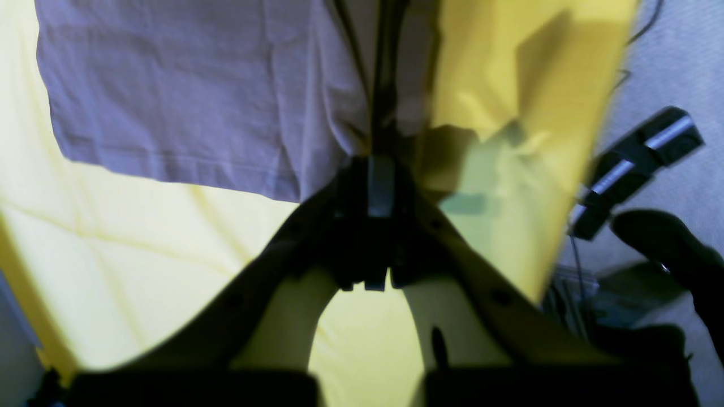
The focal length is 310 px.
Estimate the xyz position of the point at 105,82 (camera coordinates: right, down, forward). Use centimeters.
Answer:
(-18.3, -8.7, 21.1)

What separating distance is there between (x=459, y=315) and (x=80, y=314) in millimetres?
465

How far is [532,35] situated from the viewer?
128mm

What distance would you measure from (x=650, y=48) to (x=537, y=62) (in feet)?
2.52

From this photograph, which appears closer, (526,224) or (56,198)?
(526,224)

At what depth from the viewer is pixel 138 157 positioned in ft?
0.75

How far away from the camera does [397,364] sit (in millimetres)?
225

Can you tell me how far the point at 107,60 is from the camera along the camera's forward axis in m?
0.20

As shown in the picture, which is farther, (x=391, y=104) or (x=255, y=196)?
(x=255, y=196)

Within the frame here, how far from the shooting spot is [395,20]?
131 millimetres

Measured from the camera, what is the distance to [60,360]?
428 mm

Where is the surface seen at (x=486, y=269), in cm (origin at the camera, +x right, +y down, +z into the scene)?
(2.8, 1.5, 7.3)

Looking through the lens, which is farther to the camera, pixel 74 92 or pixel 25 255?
pixel 25 255

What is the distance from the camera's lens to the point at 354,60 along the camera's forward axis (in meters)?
0.13

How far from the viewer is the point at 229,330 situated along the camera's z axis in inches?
2.27

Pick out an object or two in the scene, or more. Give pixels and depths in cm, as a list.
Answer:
- shirt (186,96): 19.4 cm

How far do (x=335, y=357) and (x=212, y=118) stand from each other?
196 millimetres
